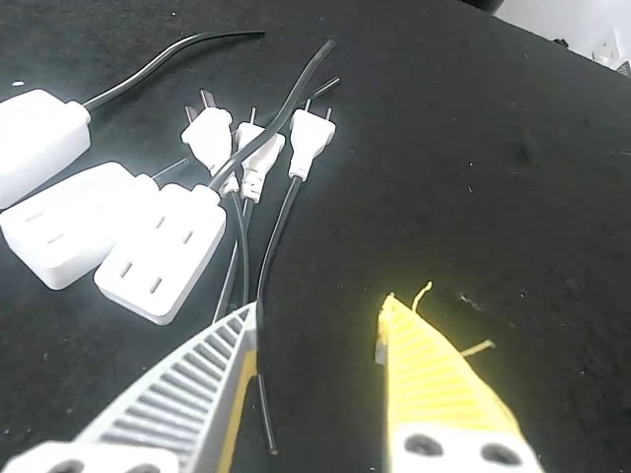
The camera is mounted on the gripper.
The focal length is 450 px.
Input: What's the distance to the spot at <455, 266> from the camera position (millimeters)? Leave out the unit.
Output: 229
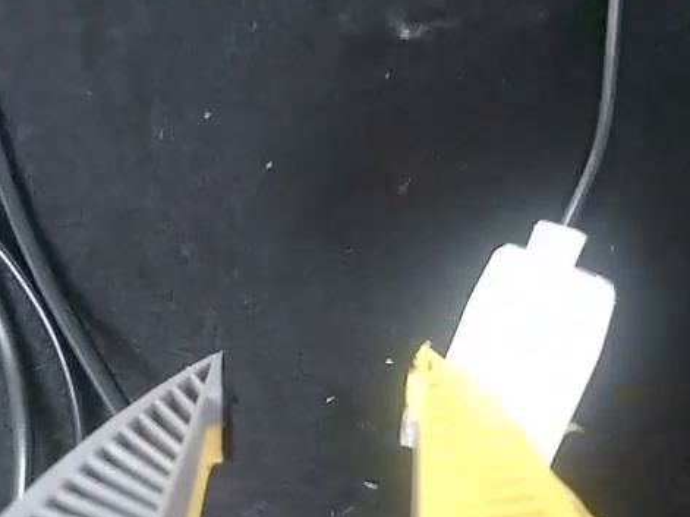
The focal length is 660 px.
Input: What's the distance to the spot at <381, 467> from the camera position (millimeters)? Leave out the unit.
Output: 169
